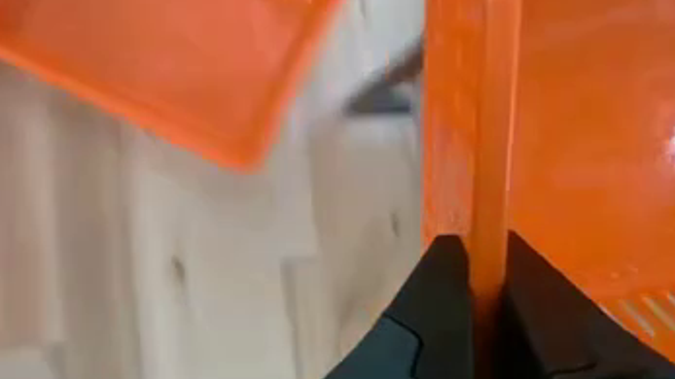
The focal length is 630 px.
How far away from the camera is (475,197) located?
0.282ft

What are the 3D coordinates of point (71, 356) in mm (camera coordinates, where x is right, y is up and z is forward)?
(-135, -85, 337)

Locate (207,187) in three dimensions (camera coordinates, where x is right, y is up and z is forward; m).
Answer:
(-0.069, 0.001, 0.348)

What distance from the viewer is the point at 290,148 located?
35.5cm

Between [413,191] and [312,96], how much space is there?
80 millimetres

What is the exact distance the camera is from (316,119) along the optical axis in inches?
14.06

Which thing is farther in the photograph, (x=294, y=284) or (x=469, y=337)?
(x=294, y=284)

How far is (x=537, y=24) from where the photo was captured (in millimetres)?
175

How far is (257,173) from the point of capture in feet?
1.15

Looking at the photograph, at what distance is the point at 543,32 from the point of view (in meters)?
0.18

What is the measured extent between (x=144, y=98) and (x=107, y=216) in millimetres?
65

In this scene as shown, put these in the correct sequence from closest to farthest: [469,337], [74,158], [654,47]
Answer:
[469,337] → [654,47] → [74,158]

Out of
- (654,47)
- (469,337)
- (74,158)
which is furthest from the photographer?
(74,158)

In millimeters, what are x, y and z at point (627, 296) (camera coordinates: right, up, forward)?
(94, -35, 198)

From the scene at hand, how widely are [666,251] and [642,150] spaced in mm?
37

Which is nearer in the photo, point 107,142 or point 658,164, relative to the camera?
point 658,164

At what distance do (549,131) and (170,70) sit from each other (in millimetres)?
226

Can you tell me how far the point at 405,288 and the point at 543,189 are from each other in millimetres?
123

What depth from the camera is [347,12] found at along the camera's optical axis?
360 mm

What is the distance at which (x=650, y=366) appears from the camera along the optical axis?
0.196 ft

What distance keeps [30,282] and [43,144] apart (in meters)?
0.07

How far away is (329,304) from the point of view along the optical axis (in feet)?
1.17
